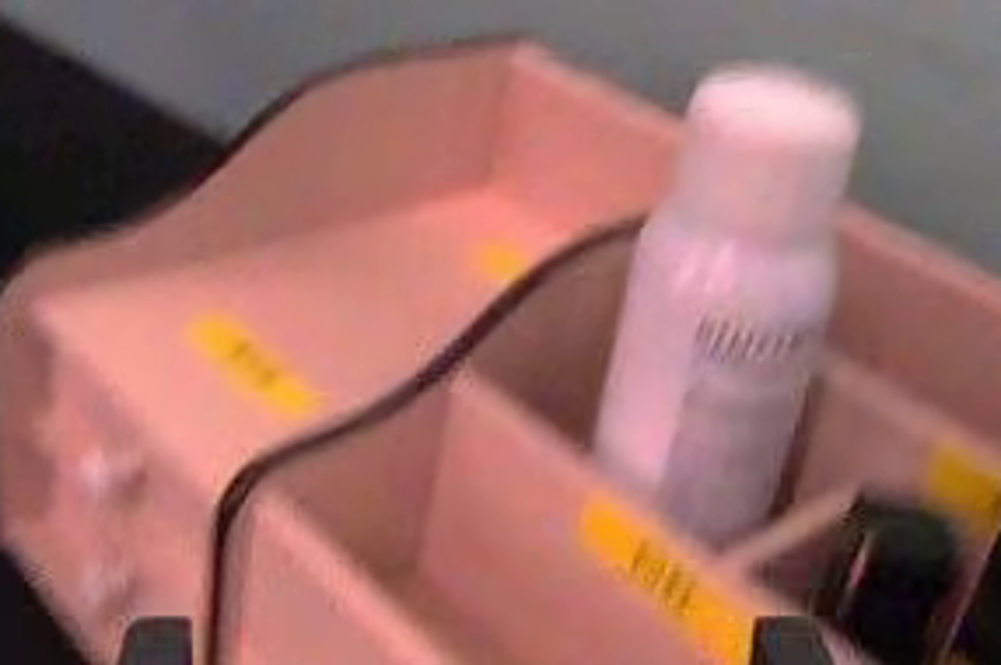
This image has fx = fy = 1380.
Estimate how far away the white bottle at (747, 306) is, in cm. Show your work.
True span: about 4.2 cm
Edges: (627, 279), (824, 324)
Span in the image = sqrt((824 - 627)^2 + (324 - 279)^2) = 202 px
Distance from the camera = focal length * true span / span in the image = 1380 * 4.2 / 202 = 28.7 cm
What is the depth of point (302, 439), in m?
0.318
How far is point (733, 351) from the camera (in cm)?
28.8
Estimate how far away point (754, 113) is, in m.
0.276
